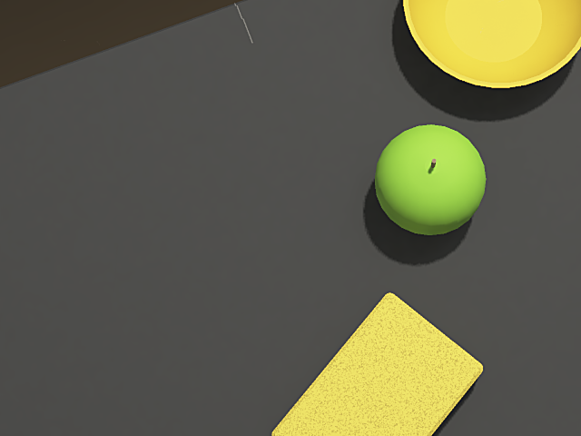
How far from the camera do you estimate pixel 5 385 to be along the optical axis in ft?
2.513

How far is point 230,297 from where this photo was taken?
77.2cm

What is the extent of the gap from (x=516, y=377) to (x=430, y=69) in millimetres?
199

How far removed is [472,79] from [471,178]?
0.070 metres

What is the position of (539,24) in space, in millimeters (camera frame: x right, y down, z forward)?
(157, -122, 801)

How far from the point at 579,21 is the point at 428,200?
6.18 inches

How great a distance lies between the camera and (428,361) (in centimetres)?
73.1

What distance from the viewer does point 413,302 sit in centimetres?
76.6

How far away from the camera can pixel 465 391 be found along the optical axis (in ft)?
2.387

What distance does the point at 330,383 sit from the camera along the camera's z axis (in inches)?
28.77

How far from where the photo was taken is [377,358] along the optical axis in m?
0.733

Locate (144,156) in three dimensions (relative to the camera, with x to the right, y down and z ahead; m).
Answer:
(-0.091, -0.038, 0.797)

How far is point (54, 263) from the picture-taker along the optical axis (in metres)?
0.783

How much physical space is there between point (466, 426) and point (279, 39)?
0.268 m

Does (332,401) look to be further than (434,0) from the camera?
No

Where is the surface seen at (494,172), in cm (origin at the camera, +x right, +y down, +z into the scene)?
(12.5, -2.8, 78.3)

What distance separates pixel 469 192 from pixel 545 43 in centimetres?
12.7

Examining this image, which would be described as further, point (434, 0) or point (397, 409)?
point (434, 0)

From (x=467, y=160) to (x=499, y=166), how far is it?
6.1 cm

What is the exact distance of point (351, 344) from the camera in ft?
2.413
